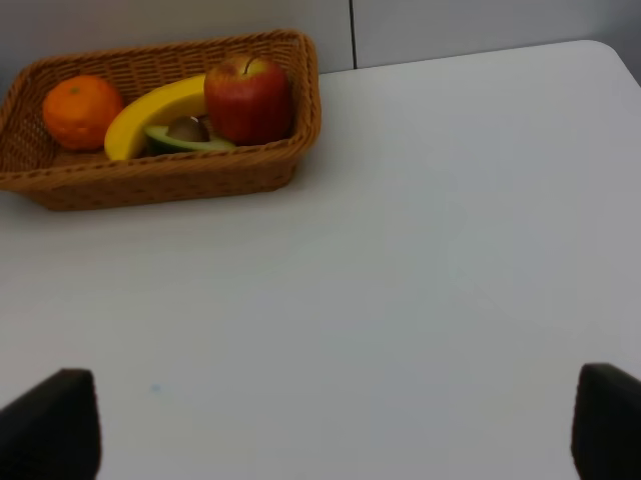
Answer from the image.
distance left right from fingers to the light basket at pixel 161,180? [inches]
Left 5.3 in
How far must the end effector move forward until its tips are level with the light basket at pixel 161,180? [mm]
392 mm
